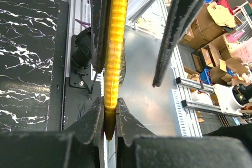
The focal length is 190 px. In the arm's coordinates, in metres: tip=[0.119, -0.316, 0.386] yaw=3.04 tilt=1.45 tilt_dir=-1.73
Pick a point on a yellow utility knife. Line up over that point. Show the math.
Yellow utility knife: pixel (115, 33)
Where the gripper would land: (108, 101)
Error right in the image ≈ -0.025 m (as if seen from straight overhead; perspective puts the point's pixel right of the landing spot)
Error up in the image ≈ 0.015 m
Image right, in the arm's axes = (cos(yaw), sin(yaw)) = (cos(3.04), sin(3.04)) = (-0.995, 0.101)
Image up, in the arm's axes = (-sin(yaw), cos(yaw)) = (-0.101, -0.995)
Move = error right × image right + error up × image up = -0.025 × (-0.995, 0.101) + 0.015 × (-0.101, -0.995) = (0.023, -0.017) m
Goal = tip + move = (0.119, -0.316) + (0.023, -0.017) = (0.142, -0.333) m
Distance to move = √(0.023² + (-0.017)²) = 0.029 m
Lined up to begin with (within 0.02 m)? 0.029 ≥ 0.02, so no
